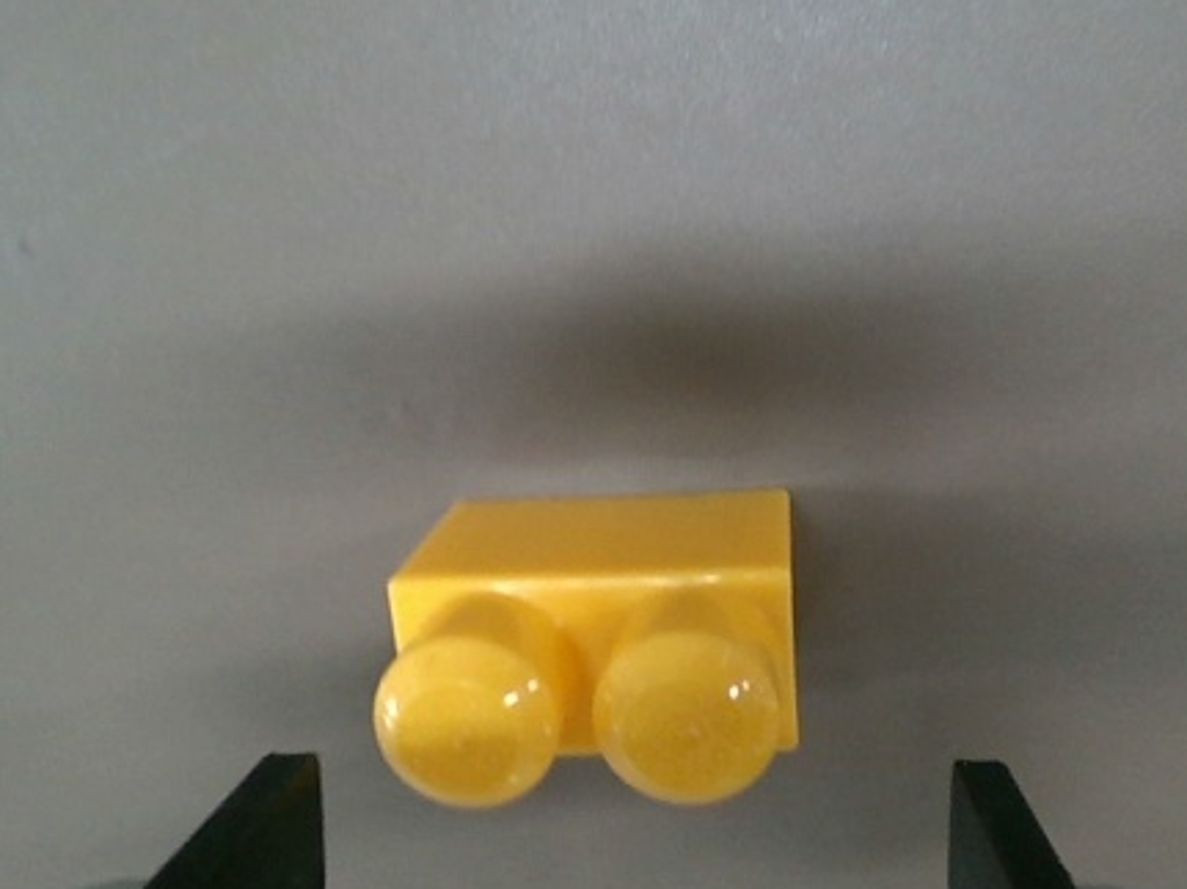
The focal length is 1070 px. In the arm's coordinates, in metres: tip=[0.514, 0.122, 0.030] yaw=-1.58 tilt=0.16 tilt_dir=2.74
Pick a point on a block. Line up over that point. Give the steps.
Block: at (593, 639)
Going straight down, the gripper lands at: (665, 662)
Gap right in the image ~ -0.006 m
Gap up in the image ~ 0.024 m
Image right, in the arm's axes = (cos(yaw), sin(yaw)) = (cos(-1.58), sin(-1.58)) = (-0.009, -1.000)
Image up, in the arm's axes = (-sin(yaw), cos(yaw)) = (1.000, -0.009)
Move = gap right * image right + gap up * image up = -0.006 * (-0.009, -1.000) + 0.024 * (1.000, -0.009) = (0.024, 0.006) m
New position = tip + move = (0.514, 0.122) + (0.024, 0.006) = (0.538, 0.128) m
Distance to move = sqrt(0.024**2 + 0.006**2) = 0.025 m
Lined up before the move (within 0.02 m)? 0.025 >= 0.02, so no
